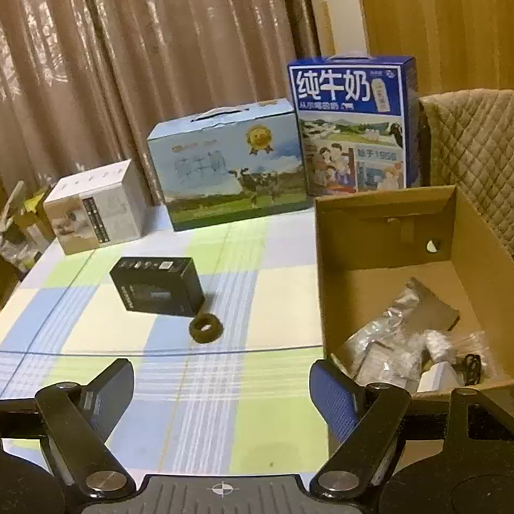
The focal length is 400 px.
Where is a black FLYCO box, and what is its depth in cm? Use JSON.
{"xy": [150, 284], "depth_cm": 57.7}
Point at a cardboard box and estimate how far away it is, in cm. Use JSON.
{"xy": [230, 162], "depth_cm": 72.1}
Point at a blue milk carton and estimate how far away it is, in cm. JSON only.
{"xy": [356, 105], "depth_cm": 62.7}
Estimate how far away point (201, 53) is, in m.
1.48
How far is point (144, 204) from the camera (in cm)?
88.5
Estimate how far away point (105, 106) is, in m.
1.57
